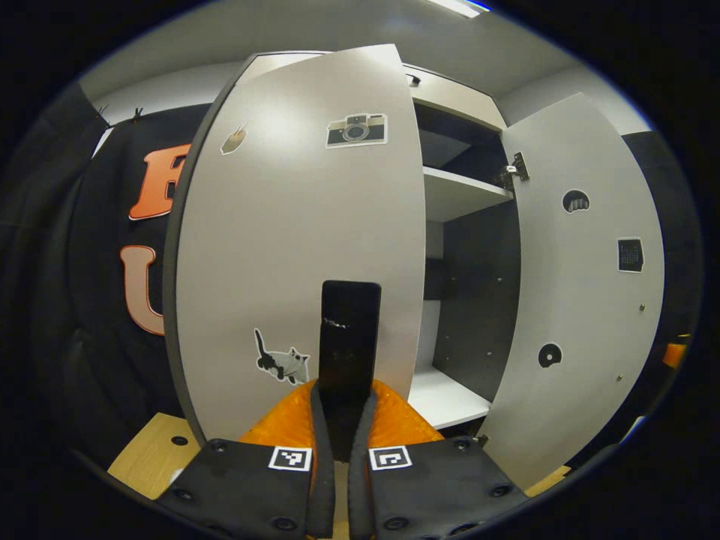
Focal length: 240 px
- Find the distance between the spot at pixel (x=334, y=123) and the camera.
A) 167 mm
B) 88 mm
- A)
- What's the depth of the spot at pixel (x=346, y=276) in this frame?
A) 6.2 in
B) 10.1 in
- A)
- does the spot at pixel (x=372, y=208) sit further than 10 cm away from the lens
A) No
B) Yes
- B)
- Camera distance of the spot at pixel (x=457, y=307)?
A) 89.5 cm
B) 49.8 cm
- B)
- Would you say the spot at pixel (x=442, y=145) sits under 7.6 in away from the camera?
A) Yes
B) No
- B)
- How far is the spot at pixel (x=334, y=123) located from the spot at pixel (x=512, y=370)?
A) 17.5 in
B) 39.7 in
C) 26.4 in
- A)
